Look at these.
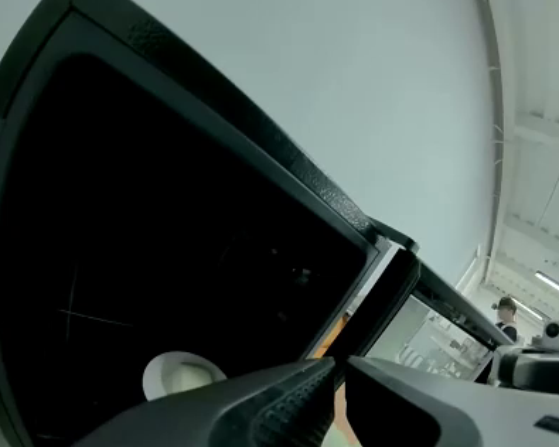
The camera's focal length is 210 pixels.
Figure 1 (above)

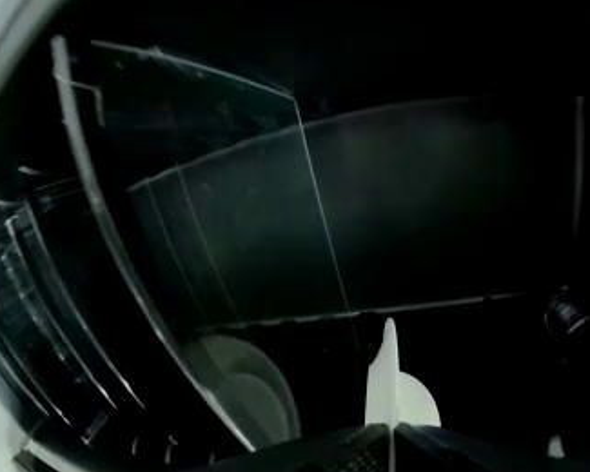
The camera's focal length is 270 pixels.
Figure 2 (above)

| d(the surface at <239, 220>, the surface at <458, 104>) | 318 mm |
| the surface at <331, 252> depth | 377 mm |
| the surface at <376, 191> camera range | 334 mm |
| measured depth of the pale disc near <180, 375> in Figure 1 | 282 mm |
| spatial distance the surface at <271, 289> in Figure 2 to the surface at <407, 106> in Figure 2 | 312 mm |
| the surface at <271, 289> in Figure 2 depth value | 422 mm |
